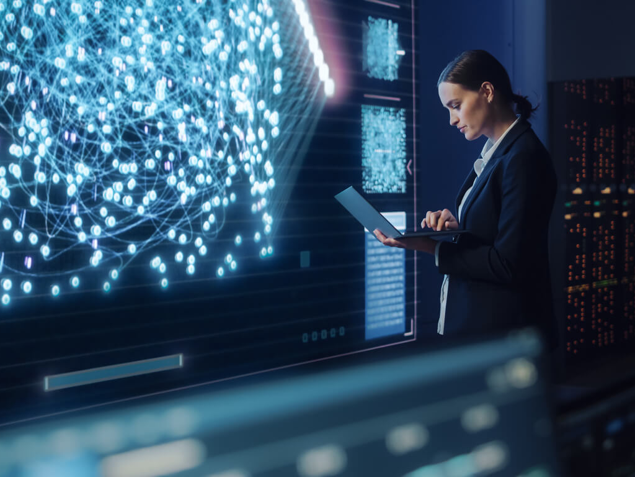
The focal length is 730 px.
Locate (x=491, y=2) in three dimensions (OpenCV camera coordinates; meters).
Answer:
(0.87, -1.19, 3.74)

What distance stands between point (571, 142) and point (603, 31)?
675mm

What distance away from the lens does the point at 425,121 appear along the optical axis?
3953mm

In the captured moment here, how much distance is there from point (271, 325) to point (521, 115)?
5.70 feet

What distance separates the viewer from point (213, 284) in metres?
3.06

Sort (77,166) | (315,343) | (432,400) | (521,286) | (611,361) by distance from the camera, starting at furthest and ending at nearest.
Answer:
(611,361), (315,343), (77,166), (521,286), (432,400)

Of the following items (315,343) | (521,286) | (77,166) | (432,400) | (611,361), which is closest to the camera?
(432,400)

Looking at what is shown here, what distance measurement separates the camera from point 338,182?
139 inches

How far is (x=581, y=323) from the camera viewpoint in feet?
13.7

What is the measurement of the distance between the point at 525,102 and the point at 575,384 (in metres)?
2.40

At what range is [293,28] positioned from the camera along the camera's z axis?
335 cm

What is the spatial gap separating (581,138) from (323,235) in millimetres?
1639

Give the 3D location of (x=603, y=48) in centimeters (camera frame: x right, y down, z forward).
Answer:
(135, -90, 354)

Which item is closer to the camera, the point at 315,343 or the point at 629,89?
the point at 315,343

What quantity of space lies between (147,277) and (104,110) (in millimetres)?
651

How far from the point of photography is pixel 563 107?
394cm

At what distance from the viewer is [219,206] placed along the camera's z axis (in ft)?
10.0

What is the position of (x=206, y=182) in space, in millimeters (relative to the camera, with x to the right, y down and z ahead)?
(-459, -231, 3000)

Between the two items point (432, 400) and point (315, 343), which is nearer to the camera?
point (432, 400)

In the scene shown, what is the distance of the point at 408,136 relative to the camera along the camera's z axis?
3.87 m

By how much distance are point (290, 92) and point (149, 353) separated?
1342mm

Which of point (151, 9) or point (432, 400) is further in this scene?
point (151, 9)

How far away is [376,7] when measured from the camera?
12.1 ft
